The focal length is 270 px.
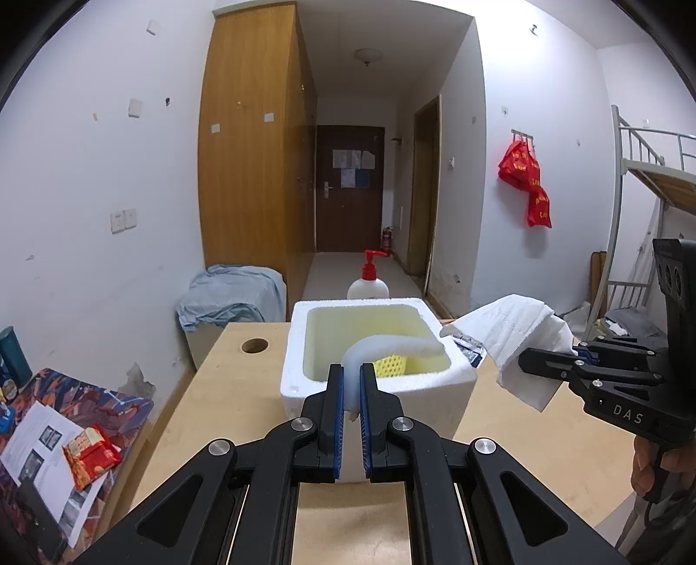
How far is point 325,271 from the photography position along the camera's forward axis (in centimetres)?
333.6

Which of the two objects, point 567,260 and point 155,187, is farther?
point 567,260

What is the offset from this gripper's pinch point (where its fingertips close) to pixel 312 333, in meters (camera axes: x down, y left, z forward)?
(0.003, 0.047, 0.203)

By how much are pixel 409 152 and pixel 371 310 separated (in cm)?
321.5

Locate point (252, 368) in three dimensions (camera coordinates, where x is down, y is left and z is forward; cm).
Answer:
(12.3, 18.2, 46.9)

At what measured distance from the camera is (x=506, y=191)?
4.721 feet

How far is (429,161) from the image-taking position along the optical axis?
2.561m

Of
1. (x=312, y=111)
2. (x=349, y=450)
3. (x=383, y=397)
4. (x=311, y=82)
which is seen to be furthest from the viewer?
(x=312, y=111)

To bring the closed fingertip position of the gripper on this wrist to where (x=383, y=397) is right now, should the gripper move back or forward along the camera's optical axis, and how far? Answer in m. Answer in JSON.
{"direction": "back", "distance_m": 0.039}

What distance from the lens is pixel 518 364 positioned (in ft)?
0.523

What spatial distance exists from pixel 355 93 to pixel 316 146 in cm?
105.4

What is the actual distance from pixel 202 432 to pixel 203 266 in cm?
156.8

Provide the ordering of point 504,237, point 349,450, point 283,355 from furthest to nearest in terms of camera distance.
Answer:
point 504,237 > point 283,355 > point 349,450

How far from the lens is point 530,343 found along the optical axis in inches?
6.17

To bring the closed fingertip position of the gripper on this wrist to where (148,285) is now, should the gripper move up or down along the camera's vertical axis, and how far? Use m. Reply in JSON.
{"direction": "up", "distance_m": 0.119}

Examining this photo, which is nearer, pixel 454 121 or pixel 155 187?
pixel 155 187

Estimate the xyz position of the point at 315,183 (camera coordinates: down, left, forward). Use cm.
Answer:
(-179.8, 52.0, 373.5)

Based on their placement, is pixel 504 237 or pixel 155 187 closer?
pixel 155 187

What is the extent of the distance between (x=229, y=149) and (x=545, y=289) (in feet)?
8.248

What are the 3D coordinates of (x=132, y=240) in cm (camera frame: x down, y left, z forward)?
(-27.2, 95.1, 86.5)

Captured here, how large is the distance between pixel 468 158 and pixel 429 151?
1.117 m

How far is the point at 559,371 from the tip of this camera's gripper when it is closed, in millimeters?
137

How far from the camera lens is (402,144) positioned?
314.7 centimetres

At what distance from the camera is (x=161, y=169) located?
987 mm

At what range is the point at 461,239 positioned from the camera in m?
1.837

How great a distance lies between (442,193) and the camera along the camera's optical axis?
2102 millimetres
